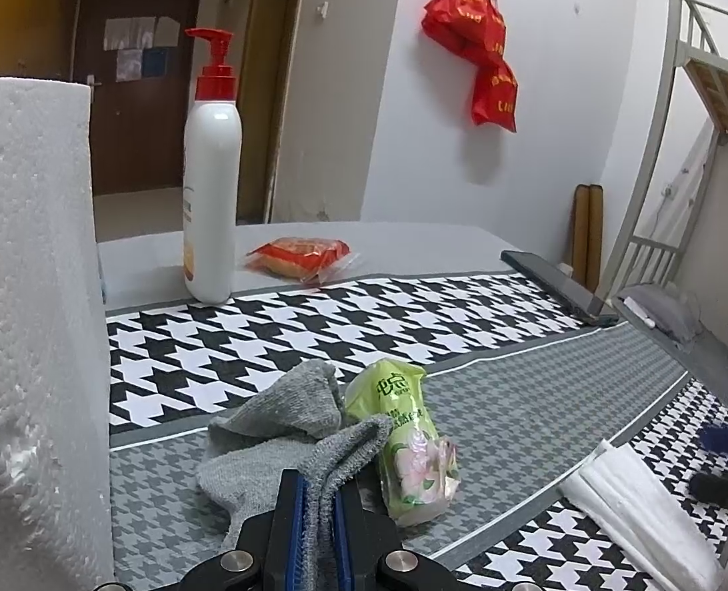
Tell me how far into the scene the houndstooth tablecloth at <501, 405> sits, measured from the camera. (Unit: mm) ~248 millimetres
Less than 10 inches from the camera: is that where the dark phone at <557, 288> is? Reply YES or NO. NO
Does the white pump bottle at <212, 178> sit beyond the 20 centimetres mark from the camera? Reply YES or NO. YES
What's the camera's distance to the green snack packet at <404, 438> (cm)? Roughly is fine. ~16 centimetres
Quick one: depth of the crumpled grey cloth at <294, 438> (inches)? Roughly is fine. ~6 inches
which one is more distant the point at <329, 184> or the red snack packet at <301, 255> the point at <329, 184>
